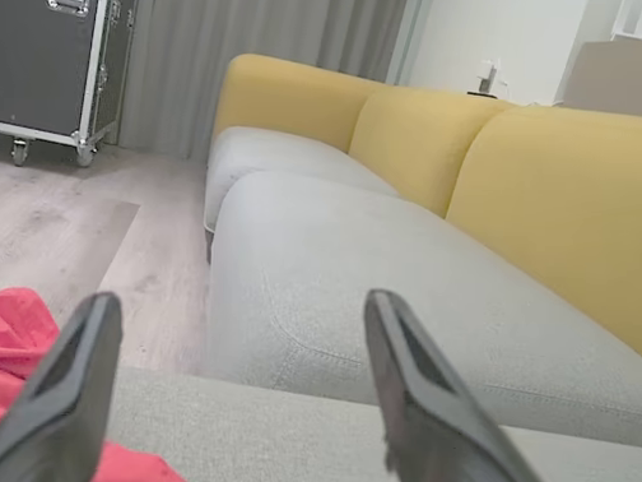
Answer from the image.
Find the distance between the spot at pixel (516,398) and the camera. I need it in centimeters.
About 72.5 centimeters from the camera.

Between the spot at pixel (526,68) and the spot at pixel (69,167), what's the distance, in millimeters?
1830 millimeters or so.

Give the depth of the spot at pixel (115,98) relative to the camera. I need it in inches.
Around 119.9 inches.

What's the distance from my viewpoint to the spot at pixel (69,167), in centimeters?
About 260.7 centimeters from the camera.

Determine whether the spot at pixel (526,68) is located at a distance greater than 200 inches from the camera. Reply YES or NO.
NO

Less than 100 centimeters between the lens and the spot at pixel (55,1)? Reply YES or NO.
NO

